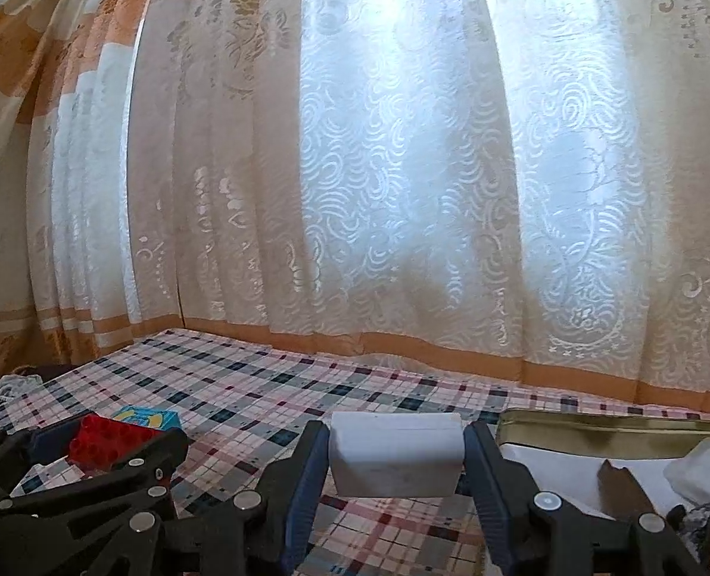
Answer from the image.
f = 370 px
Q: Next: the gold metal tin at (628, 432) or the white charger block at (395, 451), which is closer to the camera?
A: the white charger block
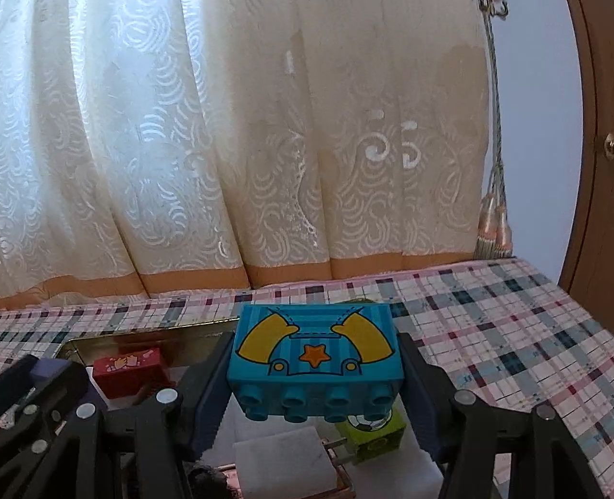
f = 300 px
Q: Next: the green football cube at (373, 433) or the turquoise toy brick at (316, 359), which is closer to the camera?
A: the turquoise toy brick
